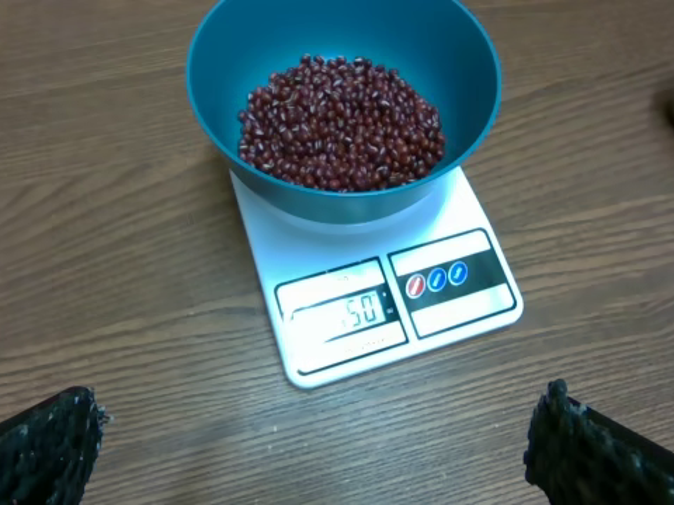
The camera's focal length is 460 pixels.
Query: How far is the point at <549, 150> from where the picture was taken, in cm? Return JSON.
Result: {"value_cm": 35.7}
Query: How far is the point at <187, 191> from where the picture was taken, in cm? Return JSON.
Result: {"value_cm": 32.3}
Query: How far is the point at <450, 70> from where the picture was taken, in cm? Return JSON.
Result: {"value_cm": 28.7}
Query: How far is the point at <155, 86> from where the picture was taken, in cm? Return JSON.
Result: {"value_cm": 36.4}
